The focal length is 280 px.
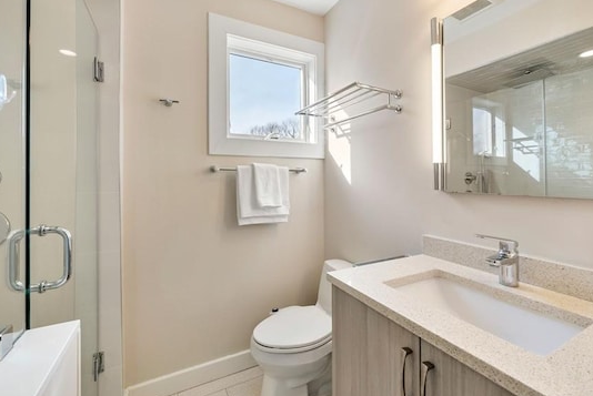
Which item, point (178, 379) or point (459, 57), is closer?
point (459, 57)

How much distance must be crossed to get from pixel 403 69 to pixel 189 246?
1.54 m

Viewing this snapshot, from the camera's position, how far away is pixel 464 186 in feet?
3.74

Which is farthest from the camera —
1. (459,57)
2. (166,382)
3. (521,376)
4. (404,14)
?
(166,382)

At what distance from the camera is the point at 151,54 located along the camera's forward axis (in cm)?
154

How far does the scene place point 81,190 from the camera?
1342 mm

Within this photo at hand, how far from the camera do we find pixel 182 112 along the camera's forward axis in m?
1.62

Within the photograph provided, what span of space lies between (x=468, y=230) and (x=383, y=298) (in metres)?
0.56

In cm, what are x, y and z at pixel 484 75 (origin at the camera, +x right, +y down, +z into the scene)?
(72, -47, 104)

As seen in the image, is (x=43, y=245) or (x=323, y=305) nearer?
(x=43, y=245)

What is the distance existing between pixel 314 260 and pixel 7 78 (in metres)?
1.82

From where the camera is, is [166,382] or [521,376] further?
[166,382]

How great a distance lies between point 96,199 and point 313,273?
143 cm

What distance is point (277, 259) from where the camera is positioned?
76.2 inches

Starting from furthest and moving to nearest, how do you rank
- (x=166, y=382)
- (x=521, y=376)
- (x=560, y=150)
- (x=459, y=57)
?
(x=166, y=382) > (x=459, y=57) > (x=560, y=150) > (x=521, y=376)

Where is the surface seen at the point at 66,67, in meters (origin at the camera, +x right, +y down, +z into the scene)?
(-1.04, -0.59, 1.23)

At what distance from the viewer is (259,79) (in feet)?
6.30

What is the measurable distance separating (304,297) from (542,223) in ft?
4.91

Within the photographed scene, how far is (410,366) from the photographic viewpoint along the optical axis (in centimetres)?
75

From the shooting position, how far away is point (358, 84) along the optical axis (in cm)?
134

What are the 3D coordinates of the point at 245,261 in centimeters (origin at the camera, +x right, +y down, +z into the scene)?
(-33, 40, 184)

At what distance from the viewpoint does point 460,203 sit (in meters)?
1.17

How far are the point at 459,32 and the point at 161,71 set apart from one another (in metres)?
1.51
